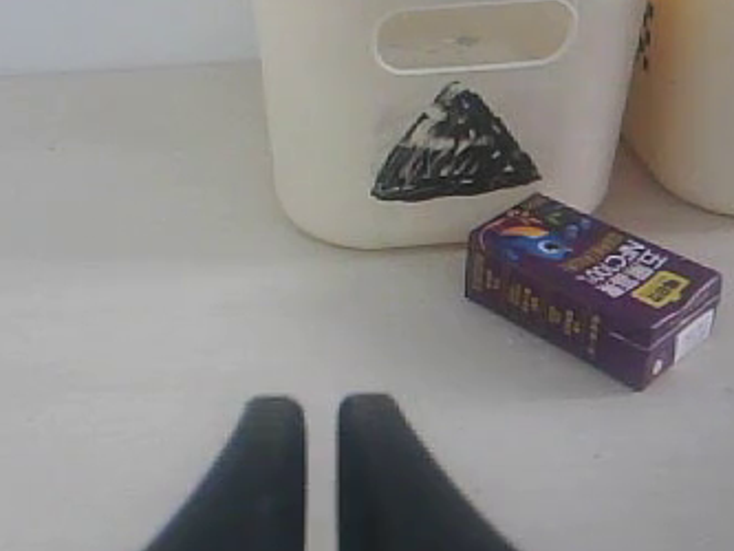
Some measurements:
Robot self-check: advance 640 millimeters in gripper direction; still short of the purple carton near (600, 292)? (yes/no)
No.

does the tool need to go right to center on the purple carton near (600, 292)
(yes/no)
Yes.

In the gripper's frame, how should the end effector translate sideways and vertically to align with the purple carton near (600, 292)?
Right: 100 millimeters and down: 92 millimeters.

